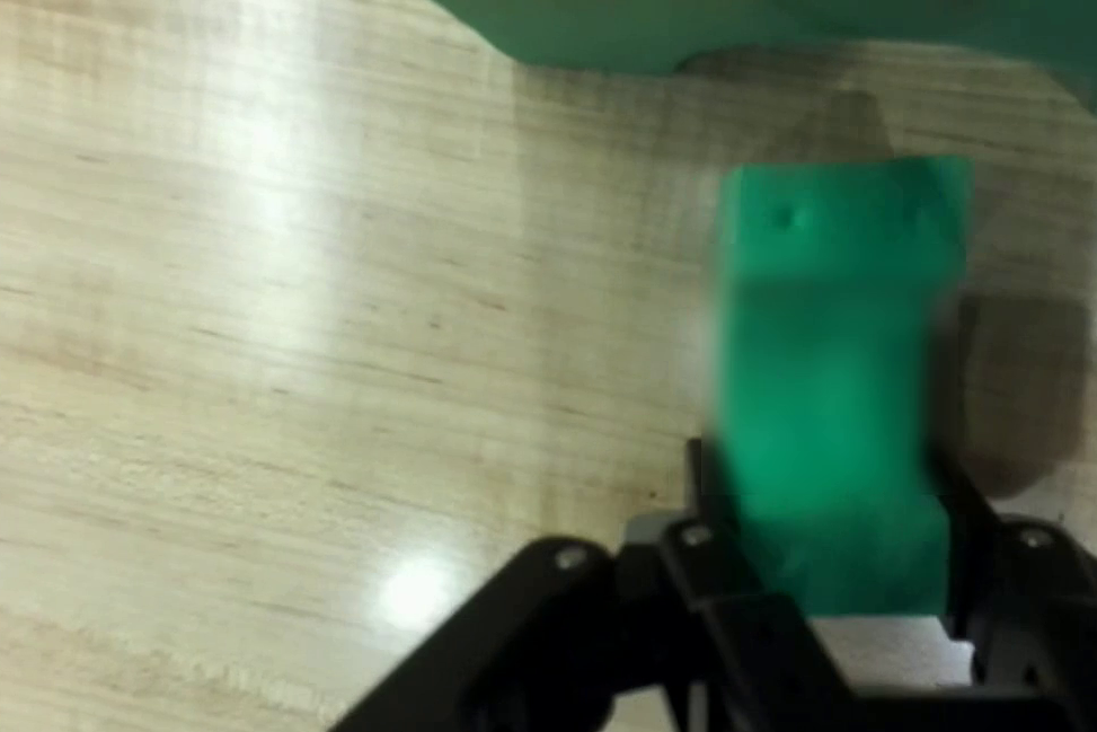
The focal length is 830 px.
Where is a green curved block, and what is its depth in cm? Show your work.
Position in the image: (837, 384)
Opposite edges: (823, 616), (847, 164)
Apparent size = √((847 − 823)² + (616 − 164)²) = 453 px
Actual size ≈ 7.2 cm
Distance from the camera = focal length × actual size ÷ apparent size = 830 × 7.2 ÷ 453 = 13.2 cm
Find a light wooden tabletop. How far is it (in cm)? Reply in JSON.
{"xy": [285, 450], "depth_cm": 19.6}
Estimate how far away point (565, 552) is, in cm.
11.7
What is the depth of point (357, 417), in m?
0.192
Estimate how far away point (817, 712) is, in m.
0.082
